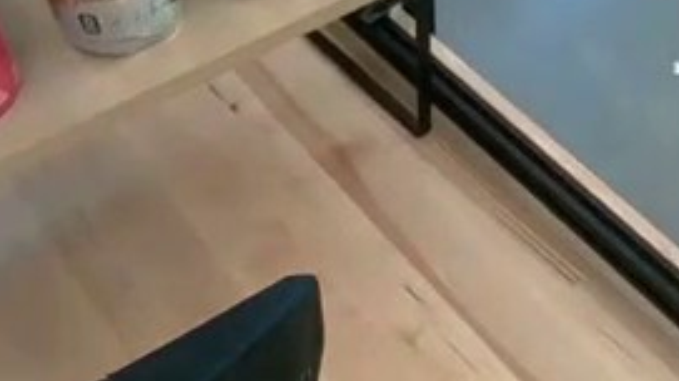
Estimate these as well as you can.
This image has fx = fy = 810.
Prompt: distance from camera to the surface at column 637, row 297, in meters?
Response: 0.474 m

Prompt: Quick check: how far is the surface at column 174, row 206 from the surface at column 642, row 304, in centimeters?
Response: 30.1 cm

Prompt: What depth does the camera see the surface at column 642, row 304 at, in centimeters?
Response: 47.0 cm

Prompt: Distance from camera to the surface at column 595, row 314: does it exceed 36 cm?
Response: Yes

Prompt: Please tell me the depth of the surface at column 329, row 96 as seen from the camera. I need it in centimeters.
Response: 60.2 cm

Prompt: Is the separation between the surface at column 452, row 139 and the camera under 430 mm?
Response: No

